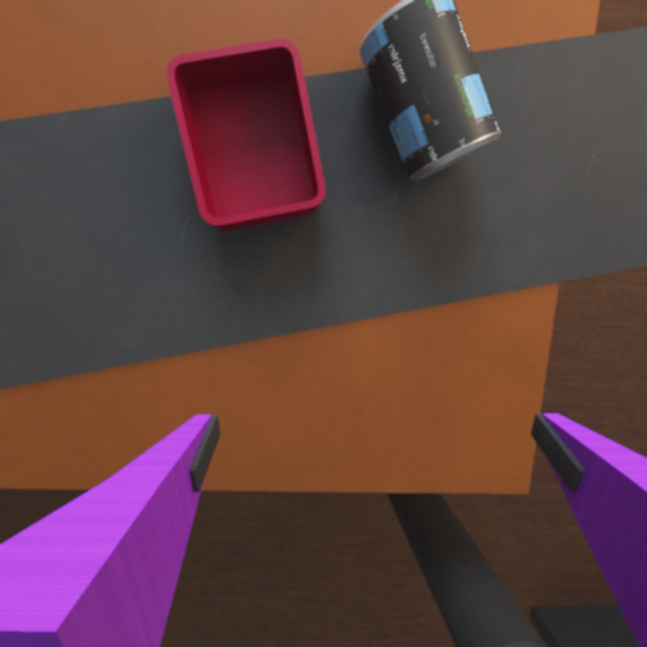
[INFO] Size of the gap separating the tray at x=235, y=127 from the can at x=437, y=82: 5 cm
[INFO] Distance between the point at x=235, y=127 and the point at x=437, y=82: 16 cm
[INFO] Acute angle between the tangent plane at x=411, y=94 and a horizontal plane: 43°
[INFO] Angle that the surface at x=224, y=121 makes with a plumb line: 90°
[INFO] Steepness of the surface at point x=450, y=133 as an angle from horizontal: 21°
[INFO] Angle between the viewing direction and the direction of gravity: 10°
